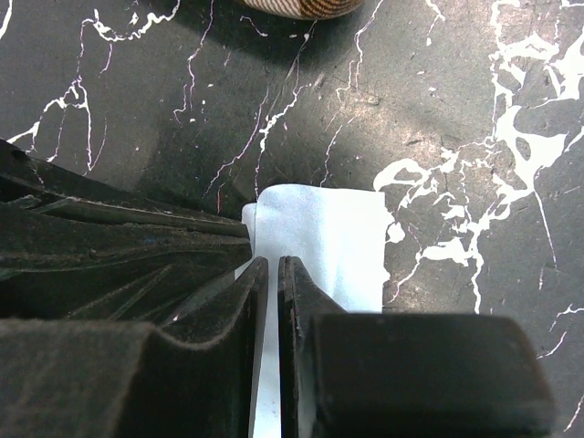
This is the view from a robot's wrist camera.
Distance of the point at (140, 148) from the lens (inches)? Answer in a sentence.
The camera is separated from the point at (140, 148) by 6.4 in.
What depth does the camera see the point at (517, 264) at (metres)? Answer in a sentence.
The point at (517, 264) sits 0.149 m from the camera.
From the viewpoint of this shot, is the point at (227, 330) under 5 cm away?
no
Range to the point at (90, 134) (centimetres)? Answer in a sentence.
The point at (90, 134) is at a depth of 16.4 cm.
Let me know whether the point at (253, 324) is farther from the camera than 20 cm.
no
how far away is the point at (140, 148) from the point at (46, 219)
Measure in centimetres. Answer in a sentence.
The distance of the point at (46, 219) from the point at (140, 148) is about 8.3 cm.
